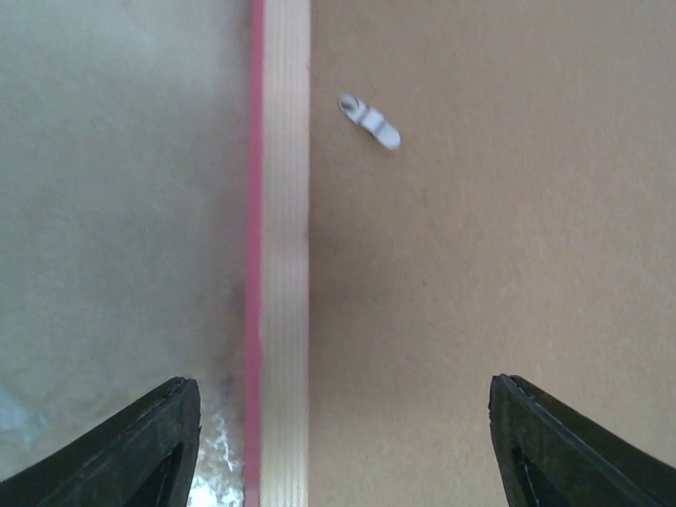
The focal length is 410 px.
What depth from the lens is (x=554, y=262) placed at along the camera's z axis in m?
0.17

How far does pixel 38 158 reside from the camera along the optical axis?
0.11 m

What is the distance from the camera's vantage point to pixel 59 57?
0.370ft

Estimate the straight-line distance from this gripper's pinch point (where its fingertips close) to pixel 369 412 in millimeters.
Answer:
42

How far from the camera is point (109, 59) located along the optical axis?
11.8 cm

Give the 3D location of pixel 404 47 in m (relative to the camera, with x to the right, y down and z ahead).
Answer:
(0.024, -0.077, 0.152)

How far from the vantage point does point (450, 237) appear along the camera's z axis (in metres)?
0.15

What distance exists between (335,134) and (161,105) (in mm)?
57

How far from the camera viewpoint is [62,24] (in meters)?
0.11

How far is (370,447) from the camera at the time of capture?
0.13 m

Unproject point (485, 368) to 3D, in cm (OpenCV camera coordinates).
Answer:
(5.3, 4.1, 15.0)

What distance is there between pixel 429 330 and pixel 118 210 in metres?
0.10

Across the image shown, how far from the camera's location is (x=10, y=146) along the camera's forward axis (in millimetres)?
107

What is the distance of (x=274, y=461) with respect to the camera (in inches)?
5.05

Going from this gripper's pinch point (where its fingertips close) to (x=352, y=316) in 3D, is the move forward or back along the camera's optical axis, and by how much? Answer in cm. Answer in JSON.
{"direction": "forward", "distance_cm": 4.2}

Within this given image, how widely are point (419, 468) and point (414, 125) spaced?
11.9 cm

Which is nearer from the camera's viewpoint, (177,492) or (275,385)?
(177,492)

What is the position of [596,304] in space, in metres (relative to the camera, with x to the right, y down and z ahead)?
(0.111, 0.022, 0.177)

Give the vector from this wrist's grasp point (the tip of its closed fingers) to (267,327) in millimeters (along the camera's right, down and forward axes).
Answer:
(-24, -11, 35)

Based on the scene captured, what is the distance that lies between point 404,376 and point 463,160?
81 mm

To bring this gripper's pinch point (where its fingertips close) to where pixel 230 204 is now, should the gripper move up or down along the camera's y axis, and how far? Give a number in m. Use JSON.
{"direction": "up", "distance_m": 0.050}

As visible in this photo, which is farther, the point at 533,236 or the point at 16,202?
the point at 533,236

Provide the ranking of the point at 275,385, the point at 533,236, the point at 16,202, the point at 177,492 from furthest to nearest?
the point at 533,236
the point at 275,385
the point at 16,202
the point at 177,492

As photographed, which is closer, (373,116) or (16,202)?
(16,202)

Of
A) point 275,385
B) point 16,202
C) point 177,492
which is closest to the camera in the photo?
point 177,492

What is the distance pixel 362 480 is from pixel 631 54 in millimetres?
230

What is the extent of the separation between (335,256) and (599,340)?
0.410 ft
